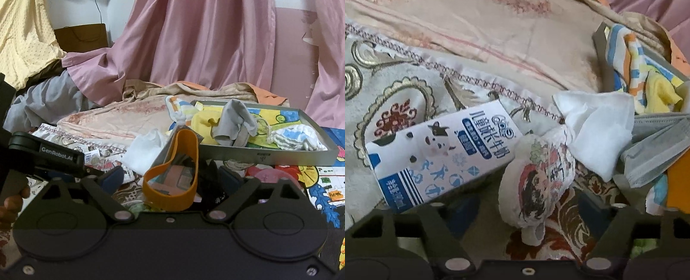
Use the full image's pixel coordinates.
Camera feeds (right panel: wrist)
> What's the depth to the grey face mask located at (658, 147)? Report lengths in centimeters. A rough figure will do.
It's roughly 20 centimeters from the lens.
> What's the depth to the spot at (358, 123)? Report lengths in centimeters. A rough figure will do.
It's roughly 16 centimeters from the lens.
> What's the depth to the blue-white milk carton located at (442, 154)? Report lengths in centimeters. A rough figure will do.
It's roughly 15 centimeters from the lens.
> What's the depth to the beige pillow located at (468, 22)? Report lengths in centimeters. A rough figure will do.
It's roughly 28 centimeters from the lens.
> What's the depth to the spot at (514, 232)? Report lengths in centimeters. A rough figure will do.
It's roughly 17 centimeters from the lens.
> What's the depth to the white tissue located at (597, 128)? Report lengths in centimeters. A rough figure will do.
It's roughly 22 centimeters from the lens.
